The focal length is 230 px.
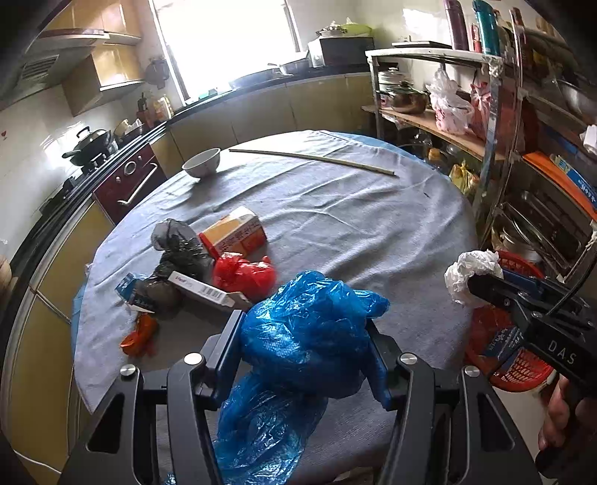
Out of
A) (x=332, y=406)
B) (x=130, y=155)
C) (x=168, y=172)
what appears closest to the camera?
(x=332, y=406)

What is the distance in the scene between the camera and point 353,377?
8.9 centimetres

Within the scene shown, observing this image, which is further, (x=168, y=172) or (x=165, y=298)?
(x=168, y=172)

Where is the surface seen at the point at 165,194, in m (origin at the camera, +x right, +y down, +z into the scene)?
(-0.398, -0.187, 0.587)

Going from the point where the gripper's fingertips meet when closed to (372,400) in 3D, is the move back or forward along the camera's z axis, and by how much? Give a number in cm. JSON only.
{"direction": "forward", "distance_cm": 3.5}

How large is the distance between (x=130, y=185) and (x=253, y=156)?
64.0 cm

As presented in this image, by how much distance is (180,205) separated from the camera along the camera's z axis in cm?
49.5

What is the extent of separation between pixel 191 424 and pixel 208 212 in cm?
44.0

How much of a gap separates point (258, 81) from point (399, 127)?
3.250 feet

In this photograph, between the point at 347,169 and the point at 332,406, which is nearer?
the point at 332,406

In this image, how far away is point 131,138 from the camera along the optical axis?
1245 mm

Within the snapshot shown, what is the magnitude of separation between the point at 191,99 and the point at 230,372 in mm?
2246

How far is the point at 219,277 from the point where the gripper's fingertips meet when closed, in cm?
14.9

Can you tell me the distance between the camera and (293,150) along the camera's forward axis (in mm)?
559

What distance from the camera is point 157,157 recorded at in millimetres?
1054

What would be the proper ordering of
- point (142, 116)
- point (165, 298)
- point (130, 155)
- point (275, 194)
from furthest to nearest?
1. point (142, 116)
2. point (130, 155)
3. point (275, 194)
4. point (165, 298)

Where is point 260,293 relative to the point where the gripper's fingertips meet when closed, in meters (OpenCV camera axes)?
(-0.040, 0.004, 0.111)

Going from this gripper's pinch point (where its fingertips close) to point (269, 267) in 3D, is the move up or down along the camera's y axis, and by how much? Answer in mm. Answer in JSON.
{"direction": "up", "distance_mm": 23}

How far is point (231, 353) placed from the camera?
0.085m

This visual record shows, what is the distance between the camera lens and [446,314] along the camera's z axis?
0.199 metres

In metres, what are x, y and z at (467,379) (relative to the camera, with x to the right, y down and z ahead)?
(0.061, 0.044, 0.057)

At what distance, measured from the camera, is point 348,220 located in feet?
1.076

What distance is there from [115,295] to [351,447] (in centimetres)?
44.7

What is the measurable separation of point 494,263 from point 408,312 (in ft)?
0.375

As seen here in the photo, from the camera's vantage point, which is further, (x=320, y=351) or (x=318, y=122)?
(x=318, y=122)

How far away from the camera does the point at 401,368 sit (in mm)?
70

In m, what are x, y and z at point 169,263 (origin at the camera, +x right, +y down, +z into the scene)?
(-0.179, 0.010, 0.283)
